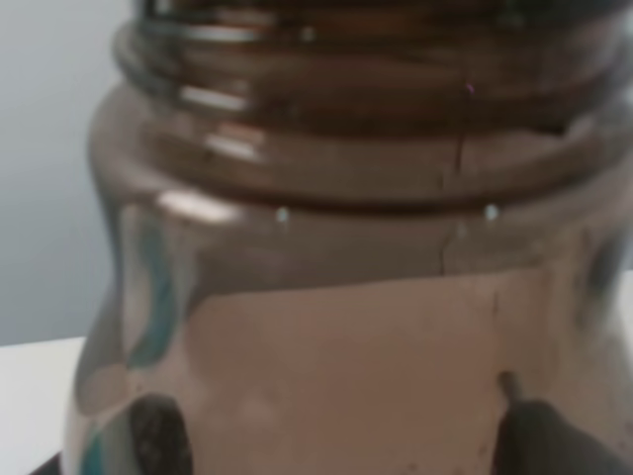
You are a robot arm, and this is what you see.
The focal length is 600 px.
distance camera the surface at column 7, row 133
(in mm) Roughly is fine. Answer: 374
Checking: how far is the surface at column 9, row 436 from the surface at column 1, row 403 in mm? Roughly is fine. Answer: 26
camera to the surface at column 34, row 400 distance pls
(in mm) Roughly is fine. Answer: 311
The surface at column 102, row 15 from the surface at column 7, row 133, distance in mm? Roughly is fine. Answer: 97
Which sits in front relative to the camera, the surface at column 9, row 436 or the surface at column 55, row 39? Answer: surface at column 9, row 436
